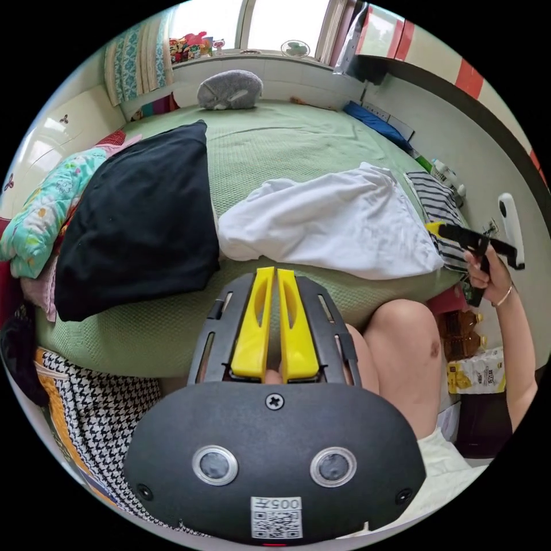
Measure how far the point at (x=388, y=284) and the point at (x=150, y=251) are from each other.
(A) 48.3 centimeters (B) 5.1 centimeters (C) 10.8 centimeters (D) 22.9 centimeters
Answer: (A) 48.3 centimeters
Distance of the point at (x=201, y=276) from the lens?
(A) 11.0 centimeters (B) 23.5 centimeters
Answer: (B) 23.5 centimeters
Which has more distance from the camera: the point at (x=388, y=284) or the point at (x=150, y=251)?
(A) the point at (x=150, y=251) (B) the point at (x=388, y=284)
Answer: (B) the point at (x=388, y=284)
